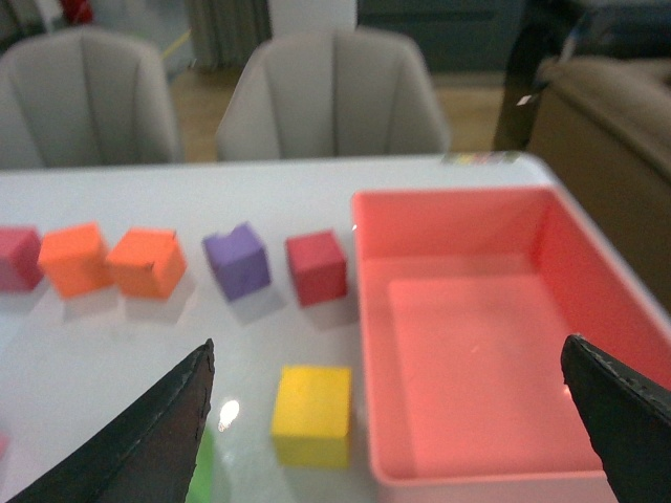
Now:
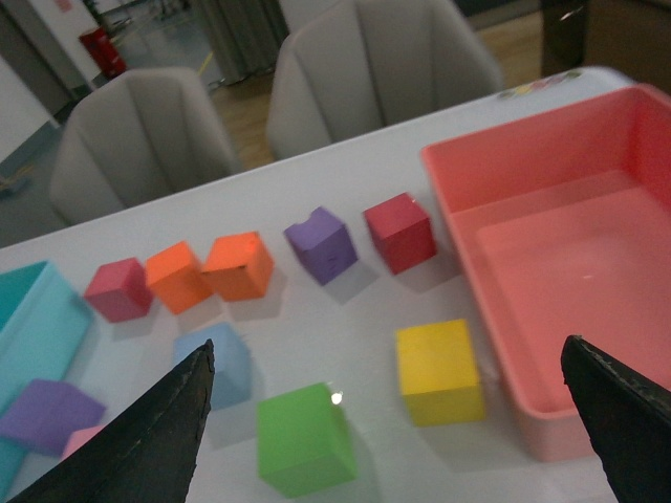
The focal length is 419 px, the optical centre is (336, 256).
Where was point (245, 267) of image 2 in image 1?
[152, 268]
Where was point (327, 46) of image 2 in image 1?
[297, 66]
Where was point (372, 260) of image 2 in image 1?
[284, 287]
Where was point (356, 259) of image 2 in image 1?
[269, 283]
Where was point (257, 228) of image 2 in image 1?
[177, 227]
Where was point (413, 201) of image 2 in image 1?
[335, 240]
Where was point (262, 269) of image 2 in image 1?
[171, 272]
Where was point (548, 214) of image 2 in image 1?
[456, 281]
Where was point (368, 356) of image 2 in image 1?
[254, 384]
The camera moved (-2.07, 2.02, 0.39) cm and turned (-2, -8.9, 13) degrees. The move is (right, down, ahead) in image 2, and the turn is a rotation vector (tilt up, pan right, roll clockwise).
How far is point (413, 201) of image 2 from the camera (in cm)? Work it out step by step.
Match in image 1: (335, 240)
Lens distortion: small
With the camera's turn undone = (335, 240) rotated by (2, 8.9, -13) degrees = (395, 218)
Disparity in x = 395 - 413 = -18 px
Pixels from centre = 395 - 336 = 59 px
Depth = (focal length * move right - pixels from centre * move ahead) / disparity = (419 * (-2.07) - 59 * 0.39) / (-18) = (-867.33 - 23.01) / (-18) = -890.34 / (-18) = 49.5 cm
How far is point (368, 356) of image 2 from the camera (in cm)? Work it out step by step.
Match in image 1: (254, 384)
Lens distortion: small
With the camera's turn undone = (254, 384) rotated by (2, 8.9, -13) degrees = (348, 374)
Disparity in x = 348 - 368 = -20 px
Pixels from centre = 348 - 336 = 12 px
Depth = (focal length * move right - pixels from centre * move ahead) / disparity = (419 * (-2.07) - 12 * 0.39) / (-20) = (-867.33 - 4.68) / (-20) = -872.01 / (-20) = 43.6 cm
